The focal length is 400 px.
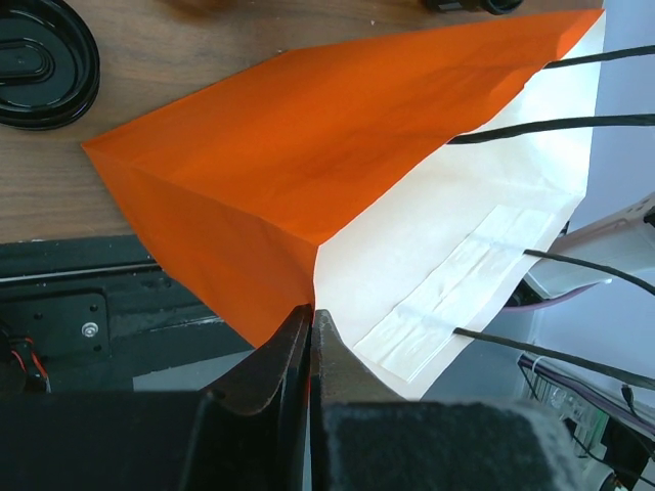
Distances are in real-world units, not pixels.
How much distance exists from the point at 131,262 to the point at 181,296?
0.06m

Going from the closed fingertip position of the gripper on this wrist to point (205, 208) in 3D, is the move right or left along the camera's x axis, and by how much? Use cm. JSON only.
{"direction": "left", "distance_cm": 4.7}

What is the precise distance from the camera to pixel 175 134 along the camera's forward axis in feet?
0.83

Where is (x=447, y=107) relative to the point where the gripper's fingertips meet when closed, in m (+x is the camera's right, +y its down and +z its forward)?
(0.056, -0.084, 0.019)

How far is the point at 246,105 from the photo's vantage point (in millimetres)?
256

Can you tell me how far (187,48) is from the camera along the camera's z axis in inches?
13.35

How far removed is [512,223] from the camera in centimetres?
31.7

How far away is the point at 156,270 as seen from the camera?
1.251 feet

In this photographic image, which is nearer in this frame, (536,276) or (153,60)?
(153,60)

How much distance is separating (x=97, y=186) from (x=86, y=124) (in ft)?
0.17

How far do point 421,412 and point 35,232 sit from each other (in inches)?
14.98

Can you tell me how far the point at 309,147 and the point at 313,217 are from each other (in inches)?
2.38

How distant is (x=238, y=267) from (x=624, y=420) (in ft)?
2.65

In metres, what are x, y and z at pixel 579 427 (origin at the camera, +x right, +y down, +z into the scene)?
(0.638, 0.463, 1.023)

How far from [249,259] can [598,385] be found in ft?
2.73

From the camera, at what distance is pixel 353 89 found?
0.22 meters

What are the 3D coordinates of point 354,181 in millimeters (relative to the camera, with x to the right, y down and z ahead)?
(7, -23, 140)

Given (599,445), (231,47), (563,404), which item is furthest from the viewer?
(599,445)

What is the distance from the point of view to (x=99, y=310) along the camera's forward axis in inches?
14.10

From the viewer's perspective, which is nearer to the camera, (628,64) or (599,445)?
(628,64)

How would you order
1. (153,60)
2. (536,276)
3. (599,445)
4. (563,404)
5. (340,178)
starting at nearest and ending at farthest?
(340,178) < (153,60) < (536,276) < (563,404) < (599,445)

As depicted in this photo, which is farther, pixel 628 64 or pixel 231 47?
pixel 628 64

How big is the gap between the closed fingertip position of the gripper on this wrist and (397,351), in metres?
0.12

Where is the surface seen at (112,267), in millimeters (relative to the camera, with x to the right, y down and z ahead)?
(-202, 17, 360)

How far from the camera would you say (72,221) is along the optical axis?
331 mm

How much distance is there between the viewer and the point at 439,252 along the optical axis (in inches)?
11.80

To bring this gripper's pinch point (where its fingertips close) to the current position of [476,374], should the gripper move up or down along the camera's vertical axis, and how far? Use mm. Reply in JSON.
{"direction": "down", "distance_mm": 218}
